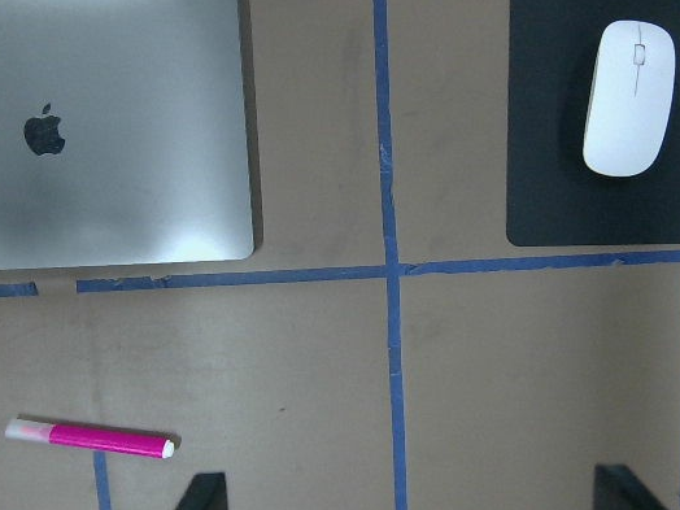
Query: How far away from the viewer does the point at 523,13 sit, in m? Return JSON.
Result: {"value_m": 0.448}
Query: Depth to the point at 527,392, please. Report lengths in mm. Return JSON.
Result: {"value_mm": 481}
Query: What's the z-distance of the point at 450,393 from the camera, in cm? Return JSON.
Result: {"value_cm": 48.4}
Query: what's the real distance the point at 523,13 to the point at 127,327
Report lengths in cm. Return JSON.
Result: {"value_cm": 38.9}
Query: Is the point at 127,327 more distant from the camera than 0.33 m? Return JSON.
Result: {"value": true}
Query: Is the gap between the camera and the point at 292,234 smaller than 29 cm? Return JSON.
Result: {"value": false}
